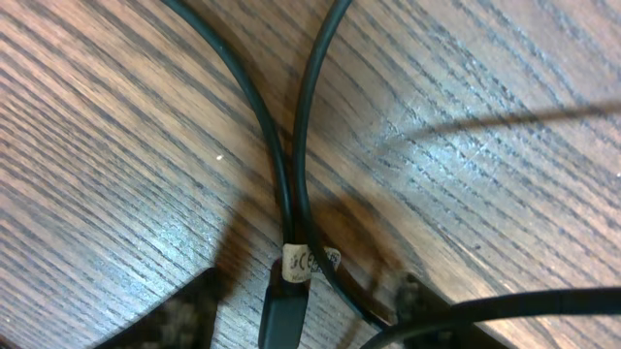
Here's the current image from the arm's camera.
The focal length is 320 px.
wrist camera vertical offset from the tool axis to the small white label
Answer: up: 0.011 meters
